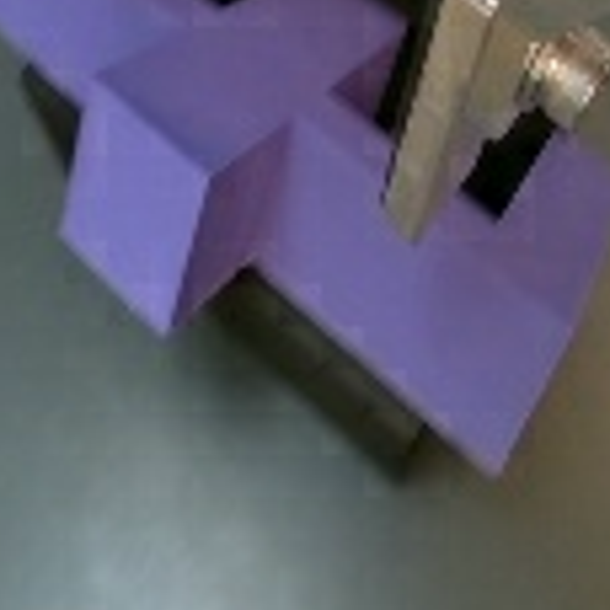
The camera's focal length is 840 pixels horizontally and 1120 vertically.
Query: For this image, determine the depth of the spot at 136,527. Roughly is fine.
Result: 23 cm
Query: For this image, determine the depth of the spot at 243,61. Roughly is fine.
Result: 19 cm
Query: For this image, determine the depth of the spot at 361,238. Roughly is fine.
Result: 18 cm
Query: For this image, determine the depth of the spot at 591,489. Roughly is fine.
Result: 23 cm
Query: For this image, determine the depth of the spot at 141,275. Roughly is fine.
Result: 17 cm
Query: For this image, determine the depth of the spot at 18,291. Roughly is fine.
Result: 25 cm
